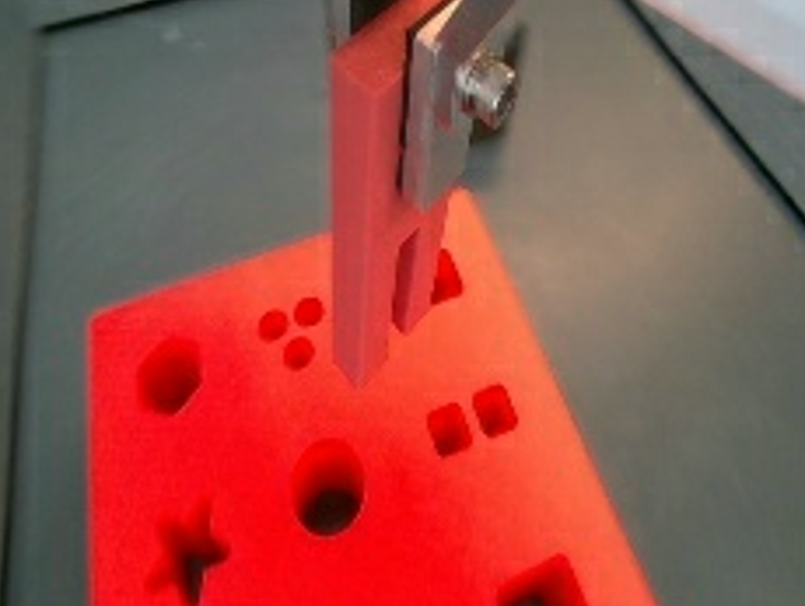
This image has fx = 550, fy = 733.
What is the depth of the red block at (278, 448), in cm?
26.6
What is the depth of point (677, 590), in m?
0.278
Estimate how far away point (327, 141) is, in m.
0.436
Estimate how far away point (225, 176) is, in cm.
41.9
